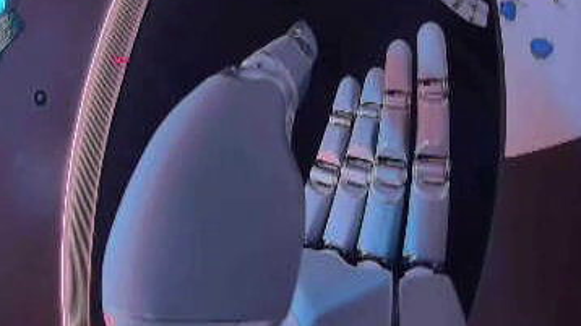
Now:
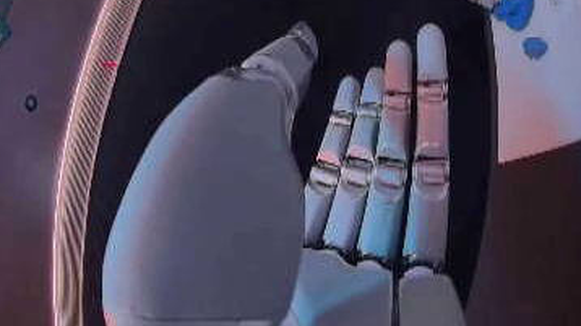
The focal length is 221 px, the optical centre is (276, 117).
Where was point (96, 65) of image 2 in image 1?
[106, 59]
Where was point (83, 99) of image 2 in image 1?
[93, 92]
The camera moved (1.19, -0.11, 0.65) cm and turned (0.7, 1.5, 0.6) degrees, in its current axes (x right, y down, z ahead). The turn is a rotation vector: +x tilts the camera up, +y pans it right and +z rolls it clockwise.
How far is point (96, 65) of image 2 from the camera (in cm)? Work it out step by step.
In image 1: (106, 59)
Lens distortion: too large to triangulate
Estimated depth ≈ 111.8 cm
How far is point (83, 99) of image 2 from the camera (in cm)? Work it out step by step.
In image 1: (93, 92)
Lens distortion: too large to triangulate
Estimated depth ≈ 104.8 cm
